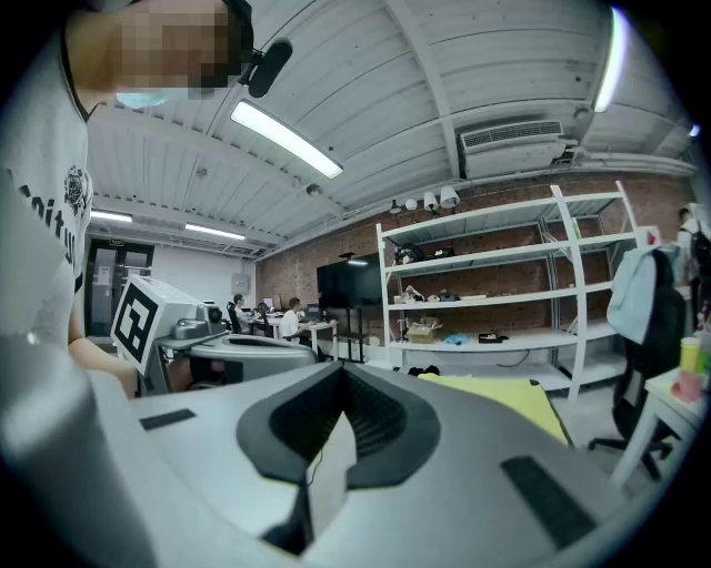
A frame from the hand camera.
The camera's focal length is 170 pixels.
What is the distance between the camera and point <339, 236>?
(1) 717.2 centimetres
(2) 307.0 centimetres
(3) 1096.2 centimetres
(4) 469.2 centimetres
2

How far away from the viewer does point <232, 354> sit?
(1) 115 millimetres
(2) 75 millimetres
1

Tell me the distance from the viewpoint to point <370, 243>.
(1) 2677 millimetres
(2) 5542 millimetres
1

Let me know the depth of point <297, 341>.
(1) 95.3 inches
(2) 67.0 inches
1

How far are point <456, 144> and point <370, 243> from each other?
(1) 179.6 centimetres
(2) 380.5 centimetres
1

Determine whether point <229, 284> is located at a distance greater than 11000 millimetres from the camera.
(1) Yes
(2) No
2

